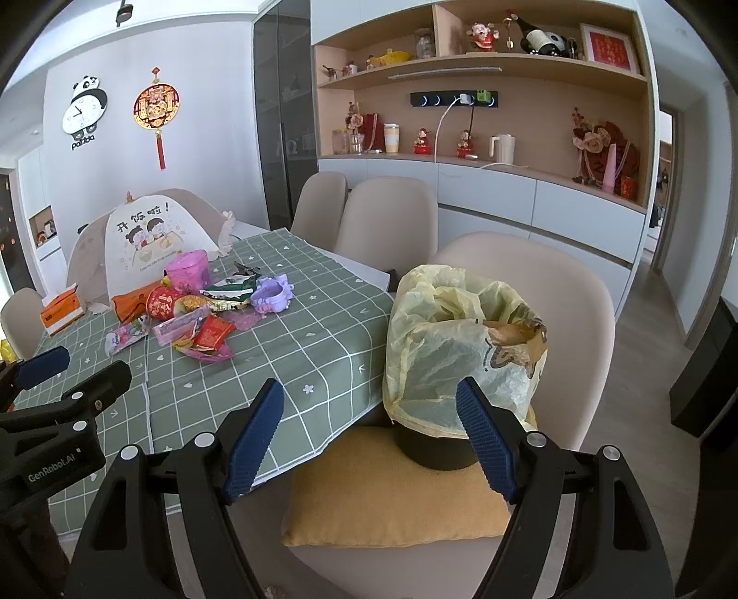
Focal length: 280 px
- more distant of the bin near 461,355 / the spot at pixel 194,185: spot at pixel 194,185
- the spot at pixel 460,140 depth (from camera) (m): 1.17
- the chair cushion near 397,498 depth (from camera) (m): 0.39
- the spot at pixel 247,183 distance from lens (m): 2.08
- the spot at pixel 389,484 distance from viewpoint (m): 0.41
